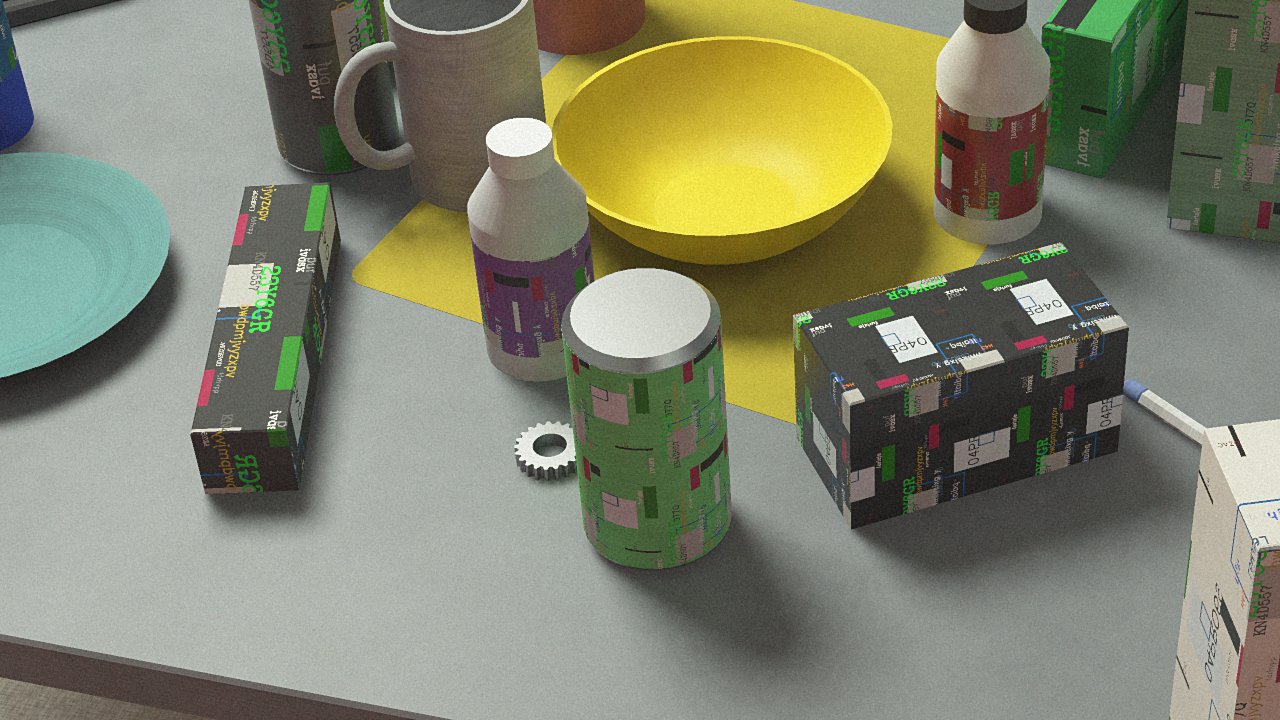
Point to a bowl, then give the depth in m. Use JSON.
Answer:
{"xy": [723, 146], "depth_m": 1.266}

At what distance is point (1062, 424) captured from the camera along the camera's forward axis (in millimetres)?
1056

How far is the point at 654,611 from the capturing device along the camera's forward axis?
1.02 metres

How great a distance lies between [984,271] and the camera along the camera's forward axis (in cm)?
106.6

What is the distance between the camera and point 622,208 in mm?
1225

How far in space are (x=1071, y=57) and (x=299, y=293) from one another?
0.40 metres

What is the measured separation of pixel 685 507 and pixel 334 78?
35.1 centimetres

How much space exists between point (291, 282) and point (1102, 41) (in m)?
0.41

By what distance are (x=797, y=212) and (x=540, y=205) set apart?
7.33 inches

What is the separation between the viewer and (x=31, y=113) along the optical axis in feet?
4.38

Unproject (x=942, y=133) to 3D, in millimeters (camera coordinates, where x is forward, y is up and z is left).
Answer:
(1175, 111, -148)

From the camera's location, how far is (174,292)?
47.77 inches

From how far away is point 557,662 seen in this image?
100.6cm

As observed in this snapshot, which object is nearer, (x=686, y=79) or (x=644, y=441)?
(x=644, y=441)

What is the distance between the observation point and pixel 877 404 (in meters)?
1.01

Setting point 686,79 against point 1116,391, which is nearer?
point 1116,391

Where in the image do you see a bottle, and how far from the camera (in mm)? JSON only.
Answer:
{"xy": [991, 125], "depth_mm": 1152}

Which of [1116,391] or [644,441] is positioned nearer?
[644,441]

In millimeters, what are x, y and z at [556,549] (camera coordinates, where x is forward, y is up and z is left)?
(1057, -84, 37)
